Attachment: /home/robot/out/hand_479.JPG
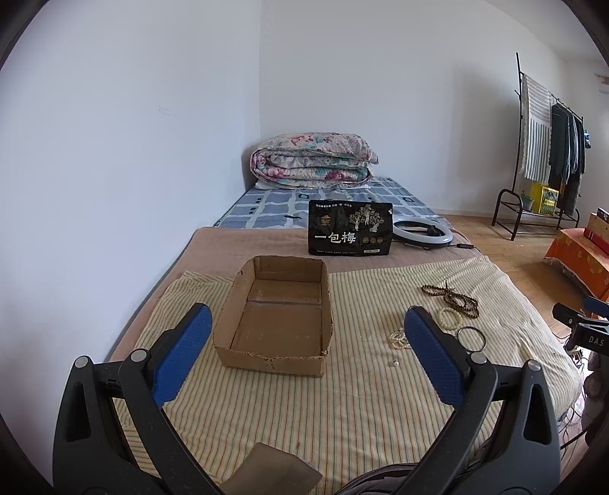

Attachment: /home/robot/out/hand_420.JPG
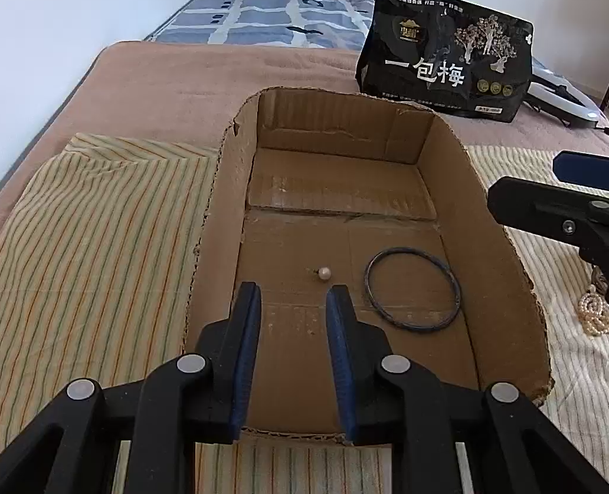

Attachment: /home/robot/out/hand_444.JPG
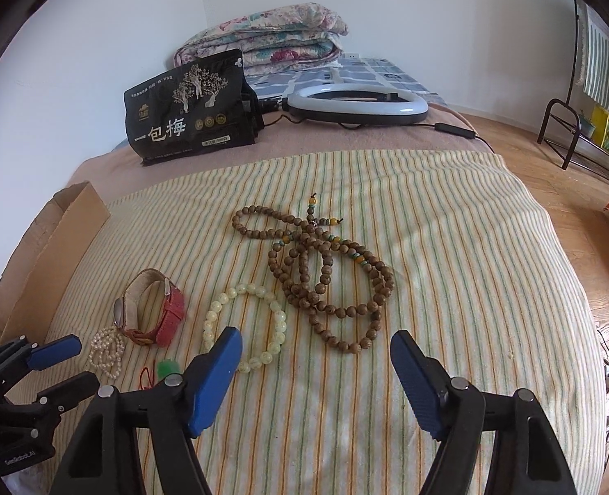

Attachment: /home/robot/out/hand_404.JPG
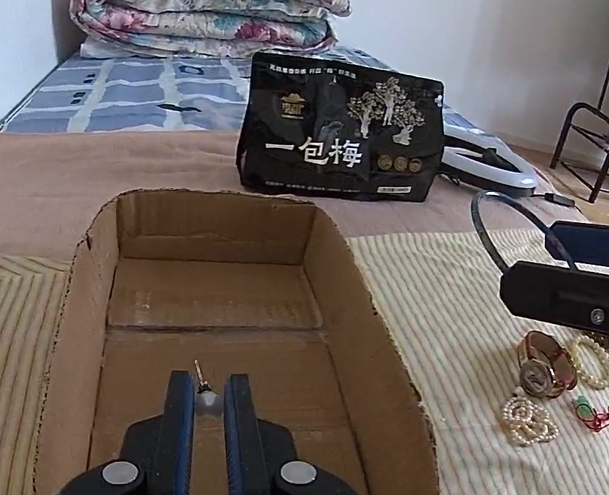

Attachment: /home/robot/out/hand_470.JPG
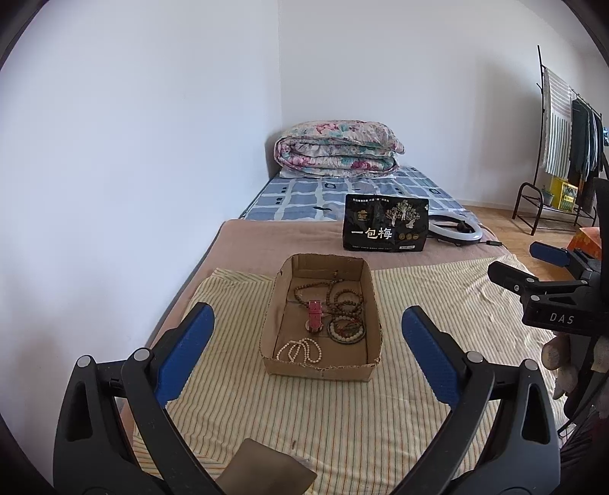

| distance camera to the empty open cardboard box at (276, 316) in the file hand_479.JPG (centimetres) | 43.2 |
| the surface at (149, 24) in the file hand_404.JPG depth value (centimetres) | 98.7 |
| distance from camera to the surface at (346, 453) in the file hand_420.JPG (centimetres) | 17.4 |
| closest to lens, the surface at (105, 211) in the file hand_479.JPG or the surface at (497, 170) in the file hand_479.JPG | surface at (105, 211) in the file hand_479.JPG |
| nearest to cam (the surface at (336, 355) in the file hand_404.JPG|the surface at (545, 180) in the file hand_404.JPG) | surface at (336, 355) in the file hand_404.JPG |
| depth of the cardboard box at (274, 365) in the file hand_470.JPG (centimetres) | 29.4 |
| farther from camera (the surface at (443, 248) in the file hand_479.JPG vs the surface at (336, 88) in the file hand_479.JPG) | surface at (336, 88) in the file hand_479.JPG |
